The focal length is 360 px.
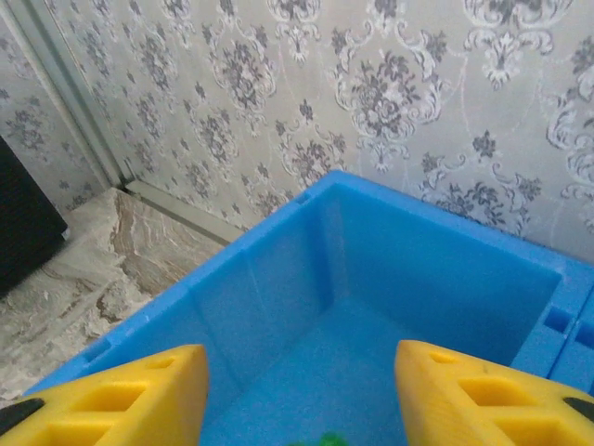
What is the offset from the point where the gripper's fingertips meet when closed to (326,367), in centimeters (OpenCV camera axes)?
(1.9, 6.6, 16.1)

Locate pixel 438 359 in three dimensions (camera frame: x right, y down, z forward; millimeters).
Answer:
(31, 30, 80)

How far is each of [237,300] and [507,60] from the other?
180 millimetres

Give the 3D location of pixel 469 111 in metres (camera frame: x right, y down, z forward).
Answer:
(0.086, -0.056, 0.181)

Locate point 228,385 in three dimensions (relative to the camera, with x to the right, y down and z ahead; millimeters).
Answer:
(-45, 106, 236)

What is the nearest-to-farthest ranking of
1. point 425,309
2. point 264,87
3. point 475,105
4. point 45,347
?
point 475,105 < point 425,309 < point 264,87 < point 45,347

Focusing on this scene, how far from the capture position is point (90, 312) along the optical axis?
0.331 meters

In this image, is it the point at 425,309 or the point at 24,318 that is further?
the point at 24,318

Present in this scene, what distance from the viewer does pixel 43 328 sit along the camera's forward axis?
1.064 ft

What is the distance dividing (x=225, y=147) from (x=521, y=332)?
27.2 centimetres

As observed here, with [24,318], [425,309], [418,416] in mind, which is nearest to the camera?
[418,416]

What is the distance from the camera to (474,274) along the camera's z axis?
0.191 meters

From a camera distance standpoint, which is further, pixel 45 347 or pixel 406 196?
pixel 45 347

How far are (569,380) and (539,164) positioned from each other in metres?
0.100

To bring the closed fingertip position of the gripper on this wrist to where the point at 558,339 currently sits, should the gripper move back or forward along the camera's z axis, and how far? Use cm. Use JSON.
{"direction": "forward", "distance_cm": 4.3}

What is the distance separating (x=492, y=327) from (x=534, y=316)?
1.20 inches

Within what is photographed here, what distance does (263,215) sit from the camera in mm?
367

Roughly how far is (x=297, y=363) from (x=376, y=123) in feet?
0.569

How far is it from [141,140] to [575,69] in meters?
0.436

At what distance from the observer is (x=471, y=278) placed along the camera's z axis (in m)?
0.194

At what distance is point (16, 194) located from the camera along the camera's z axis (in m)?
0.346

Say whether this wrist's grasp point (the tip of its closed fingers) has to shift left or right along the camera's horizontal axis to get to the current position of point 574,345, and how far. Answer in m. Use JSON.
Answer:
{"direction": "right", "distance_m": 0.102}

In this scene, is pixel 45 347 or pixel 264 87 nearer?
pixel 264 87

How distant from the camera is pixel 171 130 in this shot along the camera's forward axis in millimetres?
386

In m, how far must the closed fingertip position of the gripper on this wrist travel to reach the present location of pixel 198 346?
0.027

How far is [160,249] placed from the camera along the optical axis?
0.385m

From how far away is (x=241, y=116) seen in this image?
297 mm
